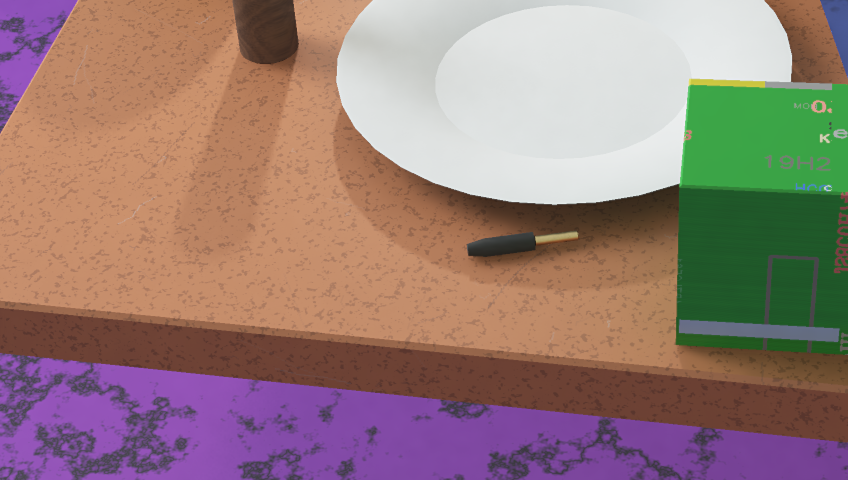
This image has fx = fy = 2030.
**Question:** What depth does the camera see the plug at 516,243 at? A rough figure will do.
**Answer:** 800 millimeters

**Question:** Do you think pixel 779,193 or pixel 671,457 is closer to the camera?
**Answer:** pixel 779,193

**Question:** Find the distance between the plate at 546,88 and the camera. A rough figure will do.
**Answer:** 878 millimeters

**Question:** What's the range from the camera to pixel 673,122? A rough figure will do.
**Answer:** 854 millimeters

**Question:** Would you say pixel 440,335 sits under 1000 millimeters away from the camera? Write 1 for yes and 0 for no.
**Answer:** 1

